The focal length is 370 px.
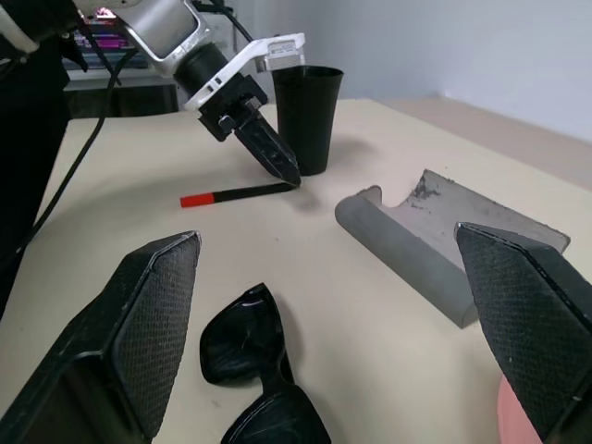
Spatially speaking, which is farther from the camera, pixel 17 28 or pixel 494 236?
pixel 17 28

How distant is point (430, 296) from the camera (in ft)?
0.853

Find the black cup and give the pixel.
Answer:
[307,115]

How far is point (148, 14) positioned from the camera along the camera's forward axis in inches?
10.68

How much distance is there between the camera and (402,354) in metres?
0.226

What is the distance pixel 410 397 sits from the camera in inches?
7.91

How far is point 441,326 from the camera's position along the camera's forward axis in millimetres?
247

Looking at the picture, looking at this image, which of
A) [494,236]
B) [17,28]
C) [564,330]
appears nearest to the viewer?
[564,330]

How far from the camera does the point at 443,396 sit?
0.202 meters

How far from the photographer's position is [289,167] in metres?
0.326

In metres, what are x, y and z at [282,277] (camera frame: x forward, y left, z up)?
(0.284, 0.008, -0.044)

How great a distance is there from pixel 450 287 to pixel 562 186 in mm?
308

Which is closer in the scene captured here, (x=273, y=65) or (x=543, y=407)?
(x=543, y=407)

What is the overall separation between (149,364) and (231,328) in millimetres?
155

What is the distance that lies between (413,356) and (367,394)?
0.139ft

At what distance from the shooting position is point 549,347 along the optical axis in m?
0.065

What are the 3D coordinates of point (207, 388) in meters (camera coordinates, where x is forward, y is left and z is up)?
(0.205, 0.049, -0.097)

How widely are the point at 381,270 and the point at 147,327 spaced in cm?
25.0
